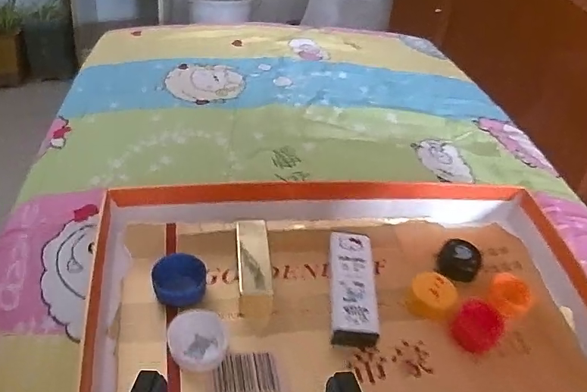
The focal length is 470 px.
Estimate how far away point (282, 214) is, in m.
0.298
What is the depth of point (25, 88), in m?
1.590
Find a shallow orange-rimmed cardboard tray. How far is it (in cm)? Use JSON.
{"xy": [95, 290], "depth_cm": 22.5}
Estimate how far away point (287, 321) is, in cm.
24.9
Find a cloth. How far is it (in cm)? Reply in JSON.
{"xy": [274, 108], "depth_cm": 42.2}
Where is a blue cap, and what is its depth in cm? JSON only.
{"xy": [178, 278], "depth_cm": 25.3}
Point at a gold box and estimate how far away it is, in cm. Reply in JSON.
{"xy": [254, 268], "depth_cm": 25.2}
